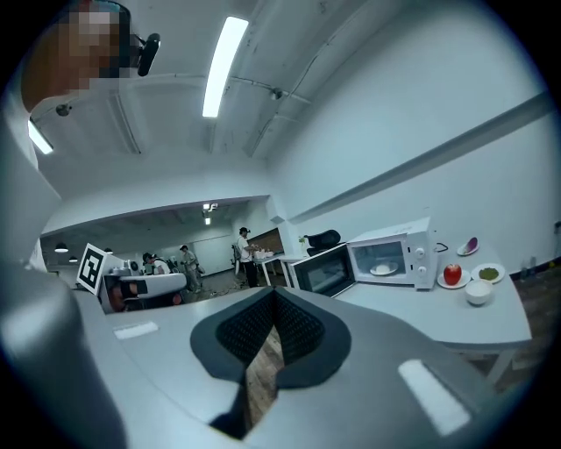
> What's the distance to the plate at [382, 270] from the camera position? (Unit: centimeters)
55.5 centimeters
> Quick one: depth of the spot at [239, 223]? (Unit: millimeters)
5384 millimeters
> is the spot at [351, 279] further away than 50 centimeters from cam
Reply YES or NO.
YES
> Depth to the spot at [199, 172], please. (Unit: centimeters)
224.9 centimeters
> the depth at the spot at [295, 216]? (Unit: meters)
2.577 meters
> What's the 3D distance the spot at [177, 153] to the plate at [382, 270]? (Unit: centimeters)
339.5 centimeters
